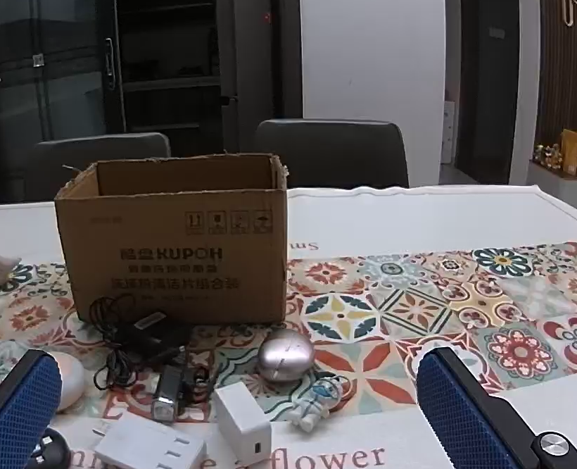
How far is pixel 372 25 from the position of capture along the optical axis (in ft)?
4.928

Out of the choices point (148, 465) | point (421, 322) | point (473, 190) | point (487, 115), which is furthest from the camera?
point (487, 115)

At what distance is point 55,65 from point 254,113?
0.891 meters

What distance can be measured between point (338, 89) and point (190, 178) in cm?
121.5

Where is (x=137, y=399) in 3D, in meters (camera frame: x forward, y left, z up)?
(0.349, 0.131, -0.148)

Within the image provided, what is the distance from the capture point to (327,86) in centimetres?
158.6

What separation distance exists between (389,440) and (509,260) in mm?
393

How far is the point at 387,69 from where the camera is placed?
157.8 cm

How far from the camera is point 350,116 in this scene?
64.52 inches

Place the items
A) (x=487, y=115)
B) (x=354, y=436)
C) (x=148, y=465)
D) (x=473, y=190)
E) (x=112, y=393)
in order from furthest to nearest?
(x=487, y=115), (x=473, y=190), (x=112, y=393), (x=354, y=436), (x=148, y=465)

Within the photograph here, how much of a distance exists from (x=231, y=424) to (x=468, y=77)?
3846 mm

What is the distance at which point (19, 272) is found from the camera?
547 millimetres

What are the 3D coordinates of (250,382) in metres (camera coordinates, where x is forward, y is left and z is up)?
(0.380, 0.033, -0.135)

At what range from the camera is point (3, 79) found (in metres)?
1.523

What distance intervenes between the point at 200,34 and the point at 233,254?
131.34 inches

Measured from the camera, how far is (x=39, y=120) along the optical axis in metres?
1.625

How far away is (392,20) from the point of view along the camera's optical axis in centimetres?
150.0

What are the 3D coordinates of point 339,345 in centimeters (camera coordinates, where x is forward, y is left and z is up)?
(42.9, -5.3, -11.2)

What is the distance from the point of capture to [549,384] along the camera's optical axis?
0.357m

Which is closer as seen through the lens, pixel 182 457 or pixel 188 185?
pixel 182 457

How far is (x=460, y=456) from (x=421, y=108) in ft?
5.708

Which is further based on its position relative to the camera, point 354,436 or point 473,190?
point 473,190

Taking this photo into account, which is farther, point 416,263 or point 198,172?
point 416,263
